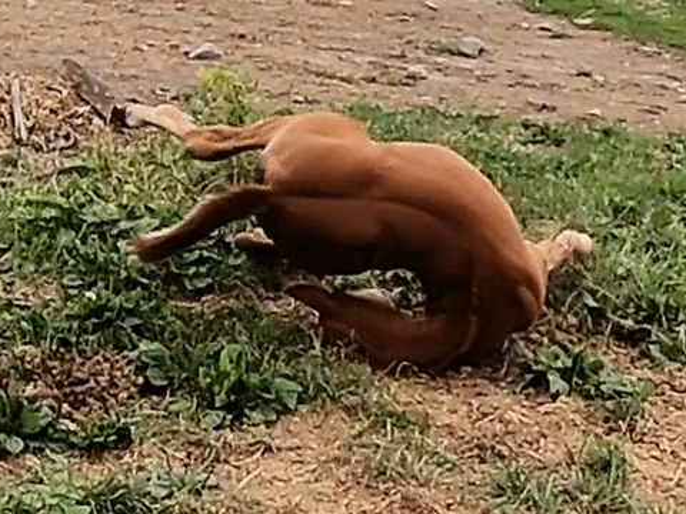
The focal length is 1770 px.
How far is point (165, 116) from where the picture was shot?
15.7 feet

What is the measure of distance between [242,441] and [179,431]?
135 millimetres

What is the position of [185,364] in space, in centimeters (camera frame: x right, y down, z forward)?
(-36, 25, 405)

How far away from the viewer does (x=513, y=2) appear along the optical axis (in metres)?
10.3

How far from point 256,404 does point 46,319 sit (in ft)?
2.16

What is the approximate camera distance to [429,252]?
4.10 metres

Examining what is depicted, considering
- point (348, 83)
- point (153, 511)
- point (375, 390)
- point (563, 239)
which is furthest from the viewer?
point (348, 83)

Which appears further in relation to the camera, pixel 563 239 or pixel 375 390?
pixel 563 239

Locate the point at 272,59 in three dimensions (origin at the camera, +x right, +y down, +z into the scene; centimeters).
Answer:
(-33, -91, 819)

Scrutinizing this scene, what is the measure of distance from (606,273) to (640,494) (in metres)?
1.14

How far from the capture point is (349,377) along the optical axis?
408 centimetres

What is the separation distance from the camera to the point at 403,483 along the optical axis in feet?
12.0

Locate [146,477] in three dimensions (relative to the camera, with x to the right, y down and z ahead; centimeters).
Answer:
(-39, 44, 353)

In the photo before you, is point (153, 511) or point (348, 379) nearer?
point (153, 511)

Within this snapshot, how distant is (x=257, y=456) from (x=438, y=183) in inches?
31.2

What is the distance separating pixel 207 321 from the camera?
14.2ft

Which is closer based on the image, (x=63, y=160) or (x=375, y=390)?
(x=375, y=390)

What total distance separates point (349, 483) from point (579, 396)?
78 centimetres

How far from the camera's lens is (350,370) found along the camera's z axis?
412 centimetres

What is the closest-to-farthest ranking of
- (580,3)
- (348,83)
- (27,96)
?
1. (27,96)
2. (348,83)
3. (580,3)

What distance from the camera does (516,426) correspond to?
400 centimetres

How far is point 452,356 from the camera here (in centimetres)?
423

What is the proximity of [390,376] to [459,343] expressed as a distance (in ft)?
0.60
